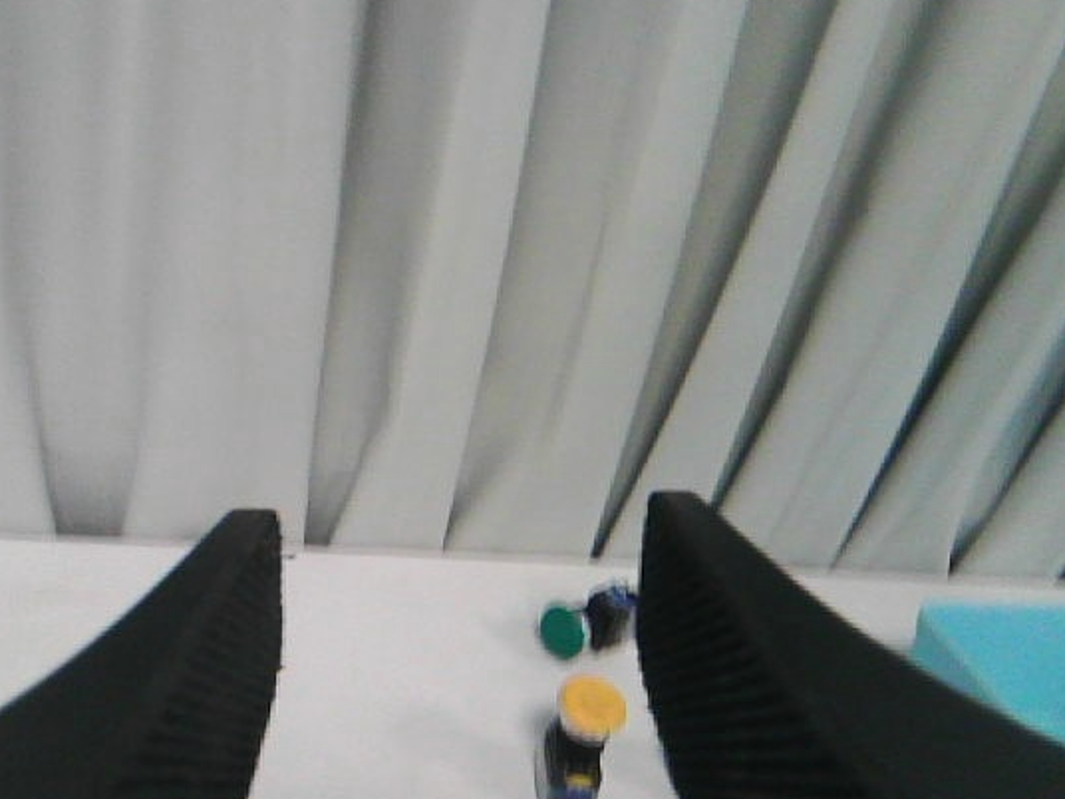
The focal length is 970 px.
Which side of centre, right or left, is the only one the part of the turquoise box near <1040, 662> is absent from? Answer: left
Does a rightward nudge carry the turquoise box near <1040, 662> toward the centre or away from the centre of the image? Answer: away from the centre
